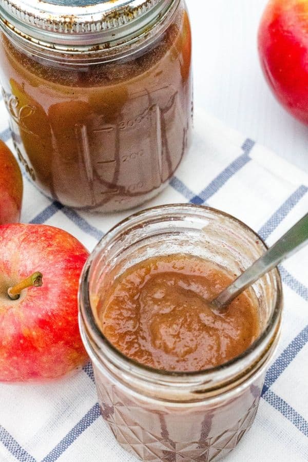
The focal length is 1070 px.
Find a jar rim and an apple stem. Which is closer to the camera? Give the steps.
Jar rim: pixel (141, 367), depth ≈ 33.7 cm
Apple stem: pixel (25, 285), depth ≈ 38.7 cm
Compare the depths: 33.7 < 38.7
Closer: jar rim
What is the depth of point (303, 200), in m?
0.473
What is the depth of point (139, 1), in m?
0.383
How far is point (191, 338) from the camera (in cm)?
36.6
